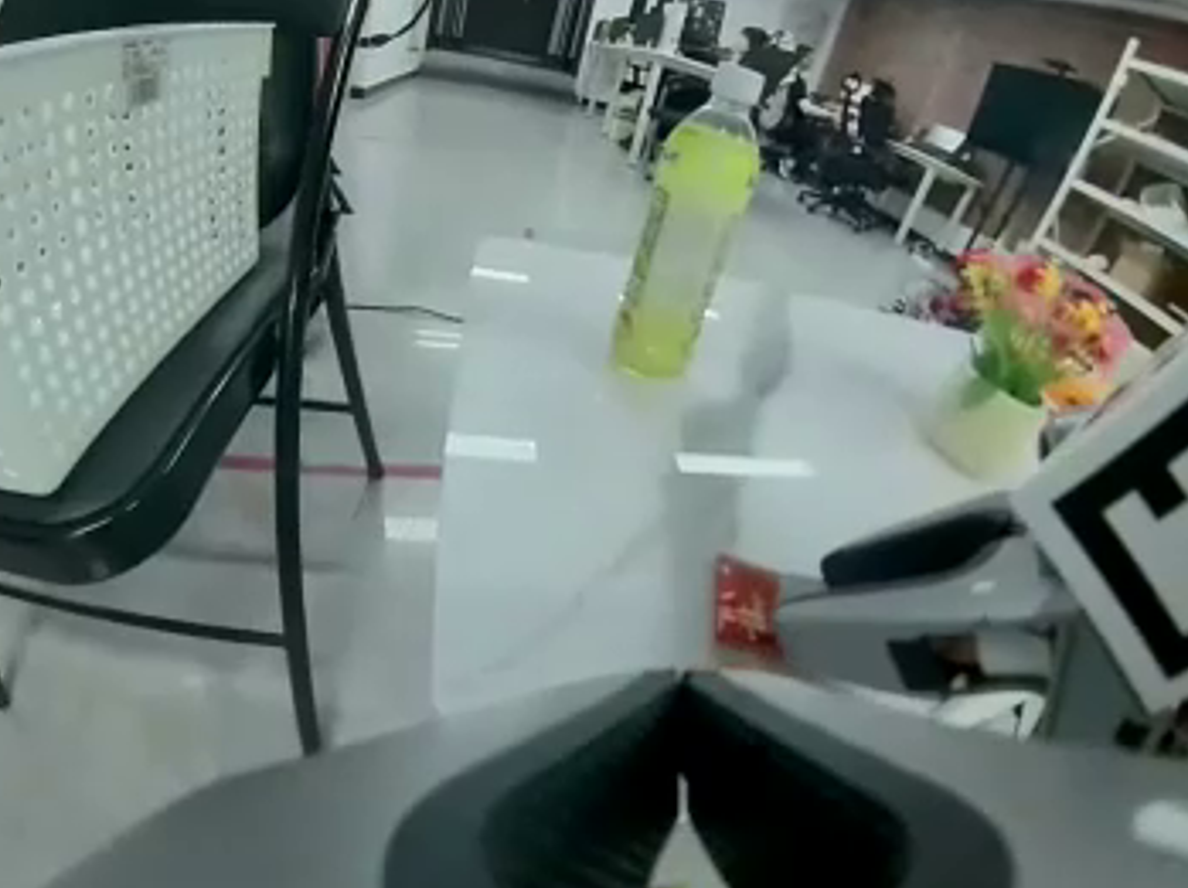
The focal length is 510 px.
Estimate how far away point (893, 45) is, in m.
4.649
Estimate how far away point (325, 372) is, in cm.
89.2
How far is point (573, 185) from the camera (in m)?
2.382
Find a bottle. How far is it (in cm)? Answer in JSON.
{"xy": [706, 175], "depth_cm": 28.8}
